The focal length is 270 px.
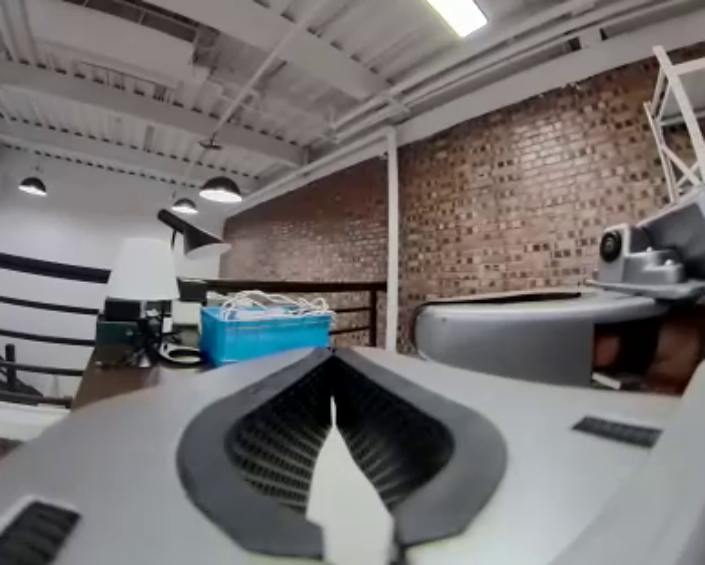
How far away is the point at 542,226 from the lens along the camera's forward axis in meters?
1.684

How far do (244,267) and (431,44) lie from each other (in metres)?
4.248

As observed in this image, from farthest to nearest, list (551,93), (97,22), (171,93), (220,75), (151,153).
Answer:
(151,153) > (171,93) > (220,75) > (551,93) > (97,22)

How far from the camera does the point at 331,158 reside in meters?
2.942

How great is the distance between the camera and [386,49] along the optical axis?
68.40 inches

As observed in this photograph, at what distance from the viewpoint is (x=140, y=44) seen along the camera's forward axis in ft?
3.641

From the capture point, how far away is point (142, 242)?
60.2 cm

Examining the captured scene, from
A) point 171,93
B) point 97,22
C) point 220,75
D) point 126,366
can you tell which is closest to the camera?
point 126,366

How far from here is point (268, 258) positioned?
4.031 m

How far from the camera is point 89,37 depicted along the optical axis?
88.4 centimetres

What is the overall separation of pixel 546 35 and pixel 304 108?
222.1cm

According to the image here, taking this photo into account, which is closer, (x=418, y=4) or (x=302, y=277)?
(x=418, y=4)

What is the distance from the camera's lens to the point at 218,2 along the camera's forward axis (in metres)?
1.038

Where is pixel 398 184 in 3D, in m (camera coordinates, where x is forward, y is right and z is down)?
(2.467, 0.455, -0.908)

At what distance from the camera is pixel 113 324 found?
746 mm

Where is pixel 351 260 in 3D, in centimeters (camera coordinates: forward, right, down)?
(287.8, -0.6, -22.4)

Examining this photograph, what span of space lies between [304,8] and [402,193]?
176.5 cm

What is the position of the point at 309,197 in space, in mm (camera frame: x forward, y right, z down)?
(3415, -548, -1107)

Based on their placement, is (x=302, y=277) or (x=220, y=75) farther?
(x=302, y=277)

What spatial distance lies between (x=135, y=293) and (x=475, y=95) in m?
2.600

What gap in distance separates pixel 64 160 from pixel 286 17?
4.460 meters

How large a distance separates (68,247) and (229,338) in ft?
15.841
